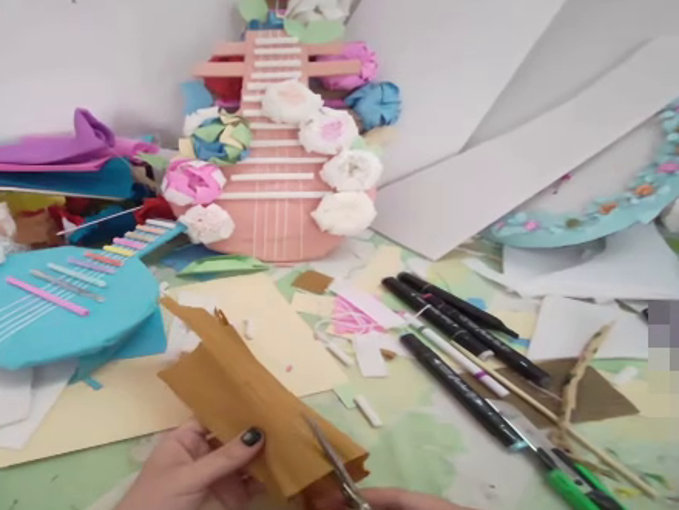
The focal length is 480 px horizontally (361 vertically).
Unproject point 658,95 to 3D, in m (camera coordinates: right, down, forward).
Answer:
(0.307, -0.205, 0.609)

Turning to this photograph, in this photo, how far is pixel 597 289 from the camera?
599mm

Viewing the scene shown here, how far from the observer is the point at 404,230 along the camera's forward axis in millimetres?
667

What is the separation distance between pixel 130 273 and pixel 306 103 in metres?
0.318

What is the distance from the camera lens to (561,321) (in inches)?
21.24

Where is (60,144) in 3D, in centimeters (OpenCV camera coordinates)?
(-35.0, -18.7, 57.3)

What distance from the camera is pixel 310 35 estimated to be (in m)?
0.613

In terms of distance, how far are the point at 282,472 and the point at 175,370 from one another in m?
0.108

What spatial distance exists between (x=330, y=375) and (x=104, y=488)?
225 mm

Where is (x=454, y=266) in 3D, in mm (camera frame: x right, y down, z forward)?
(127, 22, 619)

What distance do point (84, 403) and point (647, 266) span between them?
24.97 inches

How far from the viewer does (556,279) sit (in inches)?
23.92

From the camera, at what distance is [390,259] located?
0.620 meters

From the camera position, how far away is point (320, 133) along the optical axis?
1.902 feet

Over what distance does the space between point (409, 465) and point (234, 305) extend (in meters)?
0.256

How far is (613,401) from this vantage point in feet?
1.527

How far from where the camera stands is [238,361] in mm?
296

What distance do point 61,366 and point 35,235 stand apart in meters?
0.241
